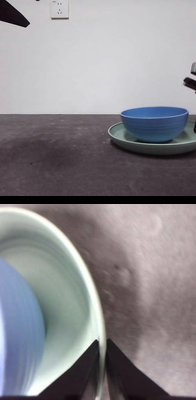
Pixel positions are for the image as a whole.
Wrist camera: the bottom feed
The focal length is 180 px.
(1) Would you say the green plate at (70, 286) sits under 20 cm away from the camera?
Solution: yes
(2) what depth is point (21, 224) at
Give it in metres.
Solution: 0.136 m
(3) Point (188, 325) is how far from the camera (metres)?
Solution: 0.126 m
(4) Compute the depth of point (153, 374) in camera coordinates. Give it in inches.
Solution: 5.2 in
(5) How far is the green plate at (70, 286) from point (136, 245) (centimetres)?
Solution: 5.9 cm
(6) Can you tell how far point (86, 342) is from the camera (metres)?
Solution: 0.128 m
